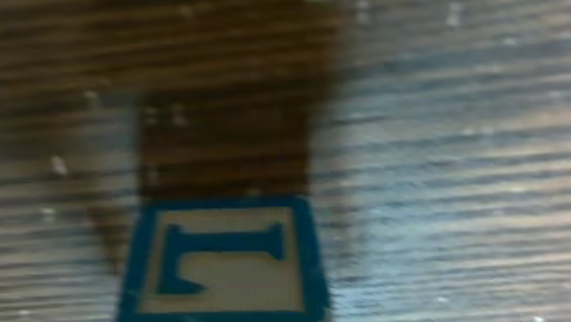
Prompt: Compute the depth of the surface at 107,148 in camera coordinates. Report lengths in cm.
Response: 8.8 centimetres

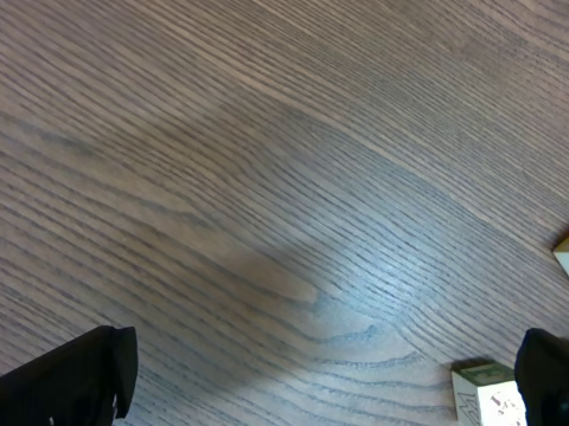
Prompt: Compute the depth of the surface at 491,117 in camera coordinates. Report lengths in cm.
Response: 23.5 centimetres

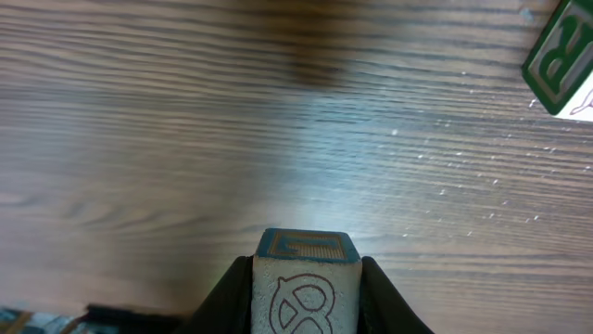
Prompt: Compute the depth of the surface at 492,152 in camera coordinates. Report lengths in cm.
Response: 13.9 centimetres

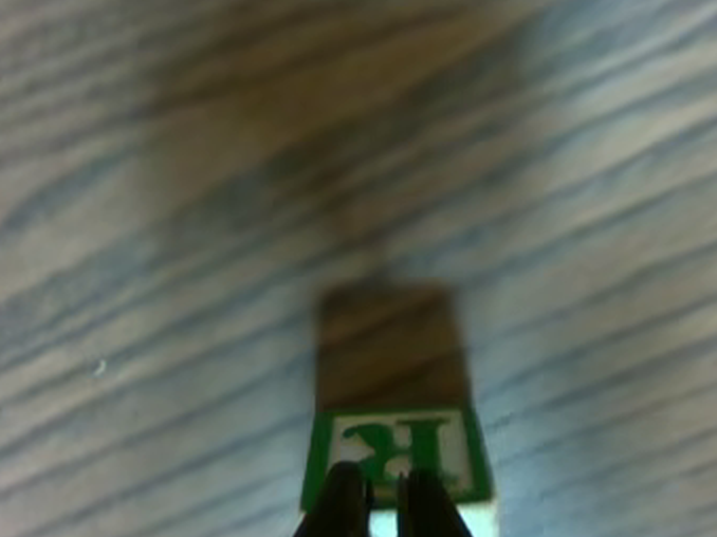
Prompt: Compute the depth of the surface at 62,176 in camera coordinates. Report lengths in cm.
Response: 11.4 centimetres

